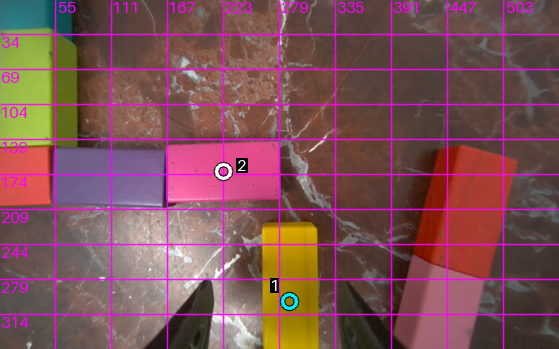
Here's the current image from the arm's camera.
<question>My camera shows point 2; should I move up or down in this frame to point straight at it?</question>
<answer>up</answer>
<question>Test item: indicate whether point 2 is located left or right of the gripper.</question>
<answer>left</answer>
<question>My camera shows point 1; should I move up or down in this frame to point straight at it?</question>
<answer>down</answer>
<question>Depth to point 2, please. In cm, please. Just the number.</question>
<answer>10.3</answer>
